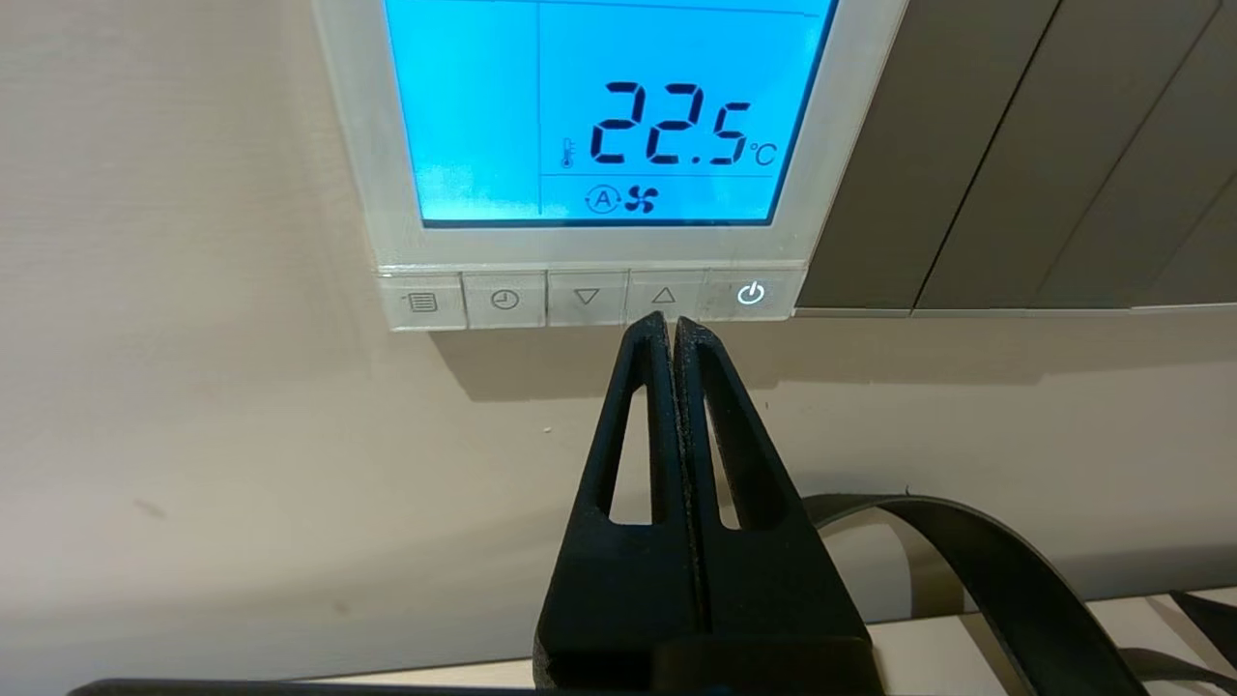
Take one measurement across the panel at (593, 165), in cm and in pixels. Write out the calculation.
Actual size ≈ 8.6 cm
Opposite edges: (352, 165), (846, 165)
Size in the image = 846 − 352 = 494 px
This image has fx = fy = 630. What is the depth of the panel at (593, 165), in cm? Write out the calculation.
Depth = focal length × actual size / size in the image = 630 × 8.6 / 494 = 11.0 cm
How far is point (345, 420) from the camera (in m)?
0.174
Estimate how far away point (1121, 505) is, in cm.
28.0
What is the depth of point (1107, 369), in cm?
20.2
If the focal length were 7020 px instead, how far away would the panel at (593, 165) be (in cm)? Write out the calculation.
Depth = focal length × actual size / size in the image = 7020 × 8.6 / 494 = 122.2 cm
